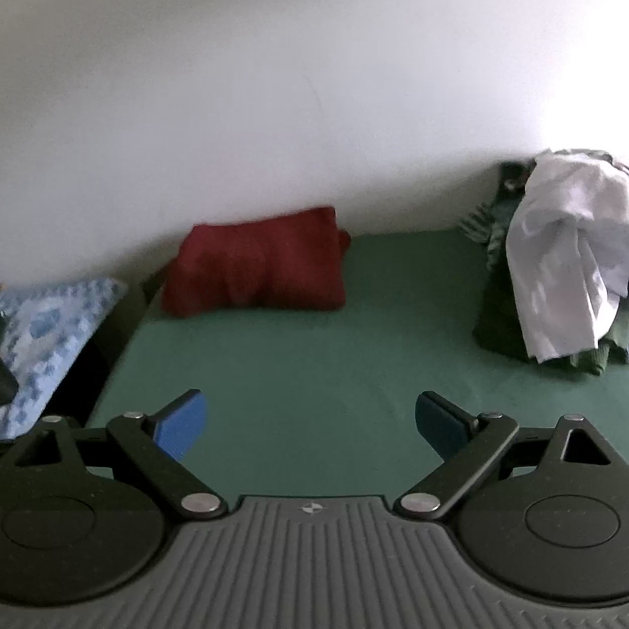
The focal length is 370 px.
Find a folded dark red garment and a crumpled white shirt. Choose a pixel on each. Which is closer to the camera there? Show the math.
Folded dark red garment: pixel (256, 265), depth: about 45.5 cm
Crumpled white shirt: pixel (574, 257), depth: about 34.3 cm
Depths: 34.3 < 45.5
Answer: crumpled white shirt
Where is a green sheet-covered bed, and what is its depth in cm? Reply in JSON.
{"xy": [363, 357], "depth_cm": 39.3}
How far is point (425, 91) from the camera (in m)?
0.49
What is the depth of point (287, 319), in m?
0.46
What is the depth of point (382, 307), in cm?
46.2
